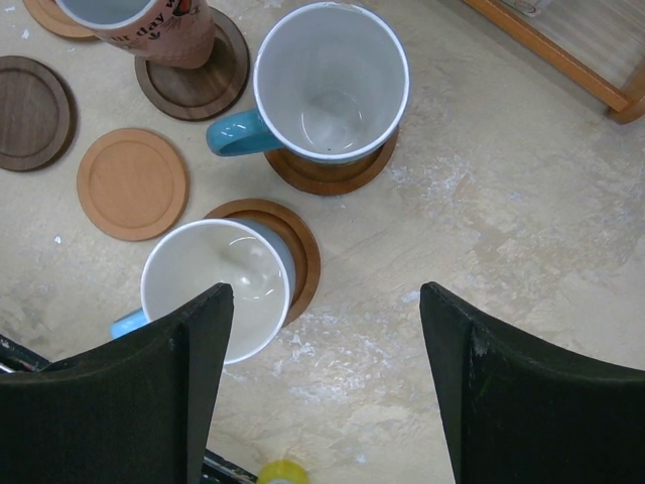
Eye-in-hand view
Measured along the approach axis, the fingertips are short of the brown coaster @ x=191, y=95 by 20.7 centimetres.
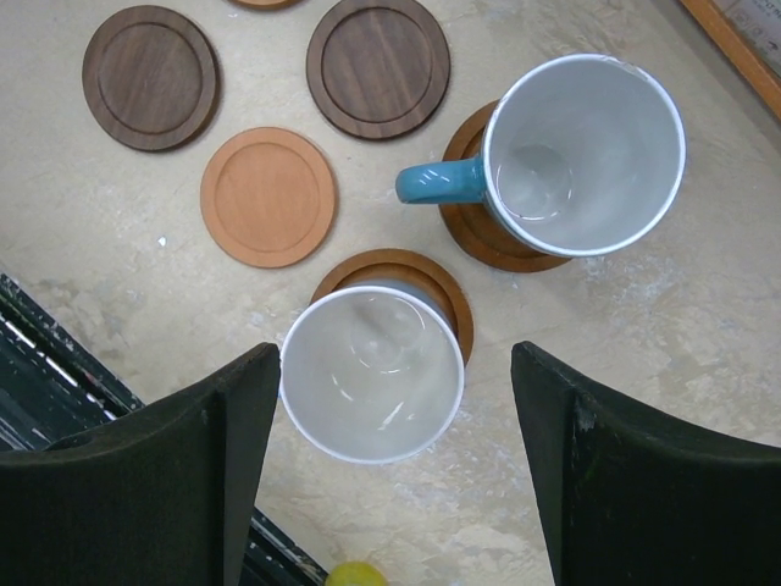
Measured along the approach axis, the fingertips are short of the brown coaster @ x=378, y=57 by 22.1 centimetres.
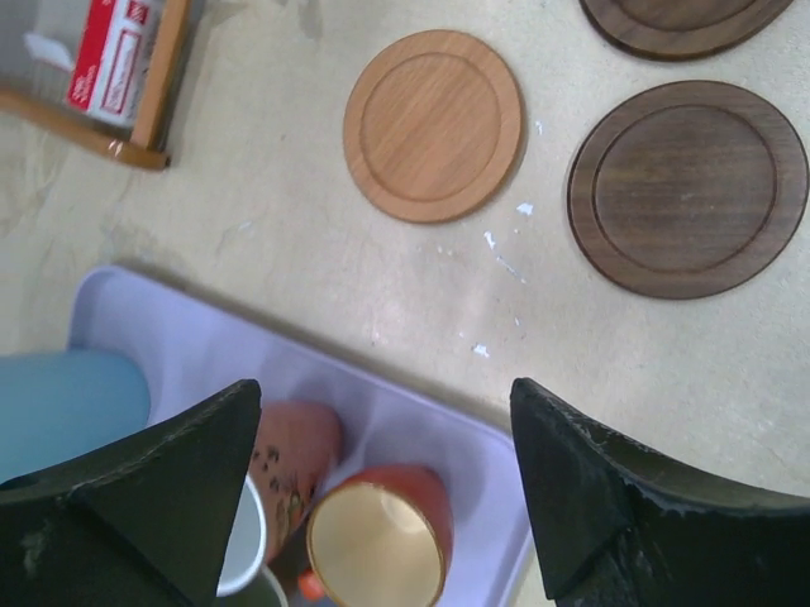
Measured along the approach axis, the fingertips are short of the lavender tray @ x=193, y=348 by 10.3 centimetres.
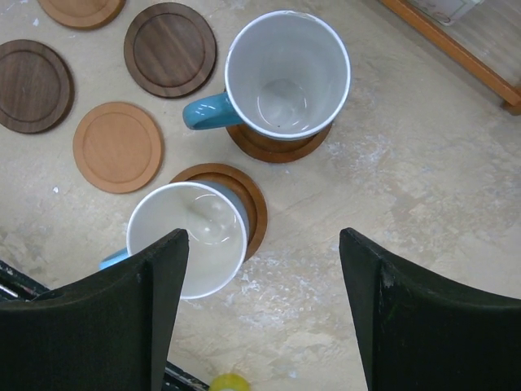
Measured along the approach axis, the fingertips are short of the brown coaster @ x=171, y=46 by 22.7 centimetres.
